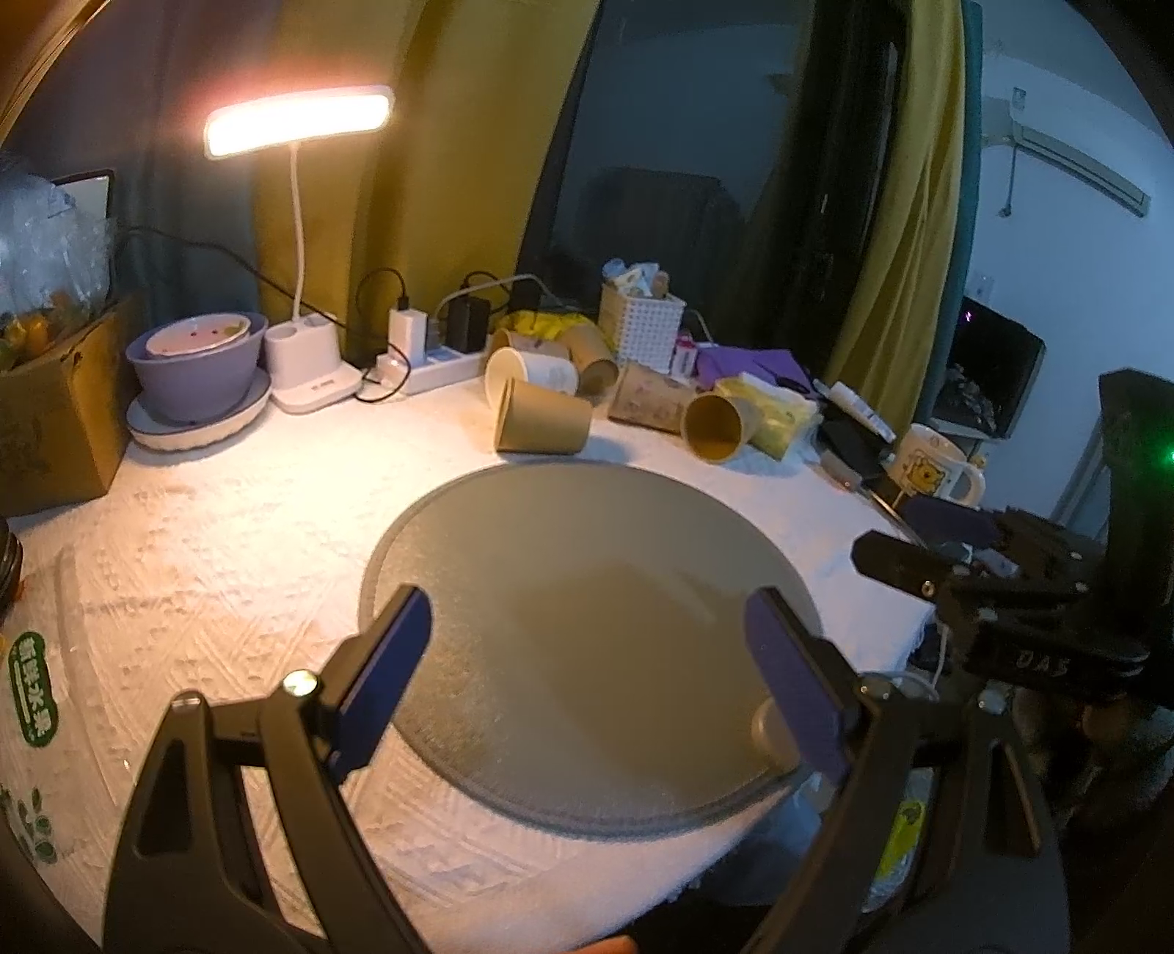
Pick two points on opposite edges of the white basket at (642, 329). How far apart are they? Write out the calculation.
True size ≈ 11.9 cm
Edges: (600, 317), (677, 336)
Size in the image = √((677 - 600)² + (336 - 317)²) = 79 px
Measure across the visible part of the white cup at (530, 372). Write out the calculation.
True size ≈ 10.0 cm
Edges: (484, 380), (574, 365)
Size in the image = √((574 - 484)² + (380 - 365)²) = 91 px
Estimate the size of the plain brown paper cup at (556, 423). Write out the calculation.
True size ≈ 8.5 cm
Edges: (498, 414), (589, 429)
Size in the image = √((589 - 498)² + (429 - 414)²) = 92 px
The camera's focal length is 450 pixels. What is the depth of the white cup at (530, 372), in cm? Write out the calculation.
Distance from the camera = focal length · true size / size in the image = 450 · 10.0 / 91 = 49.5 cm
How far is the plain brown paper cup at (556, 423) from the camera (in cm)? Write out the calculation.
Distance from the camera = focal length · true size / size in the image = 450 · 8.5 / 92 = 41.6 cm
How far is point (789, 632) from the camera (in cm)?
9.3
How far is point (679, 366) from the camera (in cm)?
67.2
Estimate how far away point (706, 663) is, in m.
0.251
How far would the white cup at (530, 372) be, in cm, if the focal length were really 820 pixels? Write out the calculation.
Distance from the camera = focal length · true size / size in the image = 820 · 10.0 / 91 = 90.1 cm
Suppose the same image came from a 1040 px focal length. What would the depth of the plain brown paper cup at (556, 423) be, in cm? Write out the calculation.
Distance from the camera = focal length · true size / size in the image = 1040 · 8.5 / 92 = 96.1 cm
